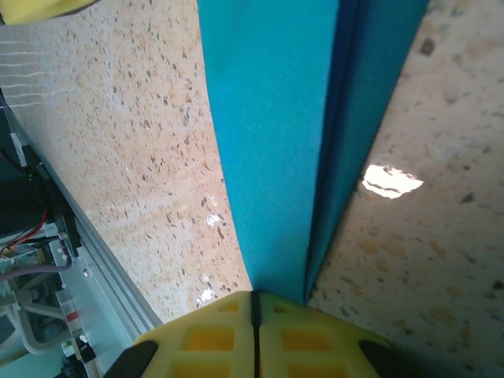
Please say distance from gripper finger tip until the bright blue pointed paper plane seen at (303, 72). Tell me briefly. -> Estimated at 69 mm.
